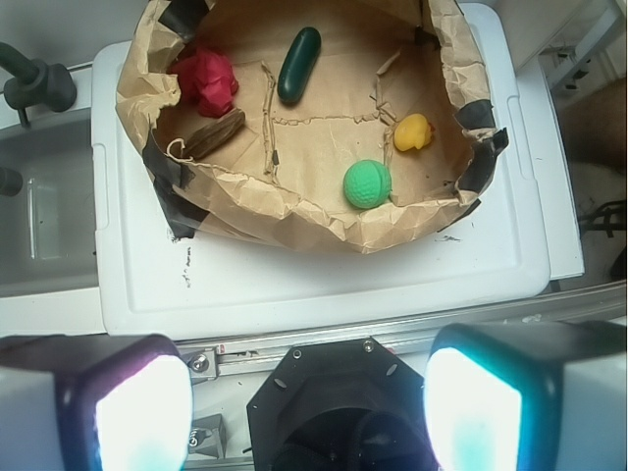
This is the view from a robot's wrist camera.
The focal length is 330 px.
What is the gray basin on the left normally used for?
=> It is a sink, normally used for washing things such as dishes or hands.
Camera-to-point (273,318) range? (in cm) Reply in plain English.
=> 28.3 centimeters from the camera.
how far away is the spot seen at (295,285) from the camera in this shot
(in cm) Reply in plain English.
=> I'd say 28.5 centimeters.
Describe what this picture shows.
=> An open brown paper bag with a few small colorful objects in it sits on a white plastic surface next to a gray sink, with a robot gripper in the foreground.
What is the depth value of point (75,71)? (in cm) Reply in plain English.
=> Looks like 32.3 centimeters.
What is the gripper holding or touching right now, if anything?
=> Nothing
